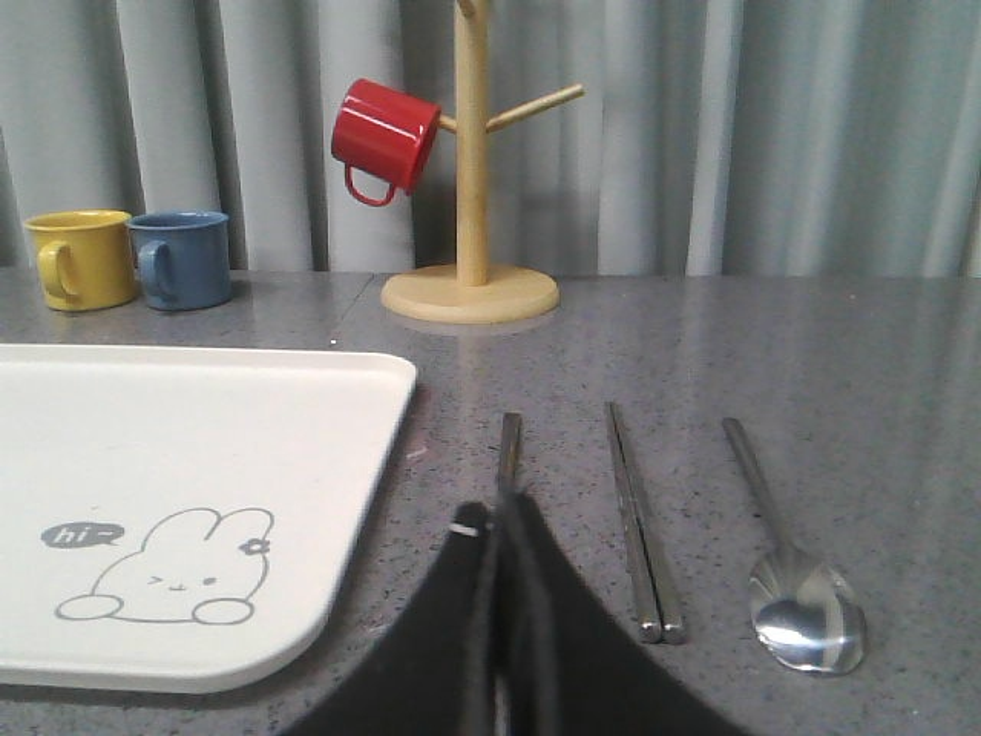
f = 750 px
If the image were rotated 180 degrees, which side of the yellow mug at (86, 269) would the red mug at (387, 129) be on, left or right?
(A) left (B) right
(A)
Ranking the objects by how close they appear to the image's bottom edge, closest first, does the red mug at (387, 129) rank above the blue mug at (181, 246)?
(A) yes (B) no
(B)
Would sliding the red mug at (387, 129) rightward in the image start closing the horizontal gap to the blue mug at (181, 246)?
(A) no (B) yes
(A)
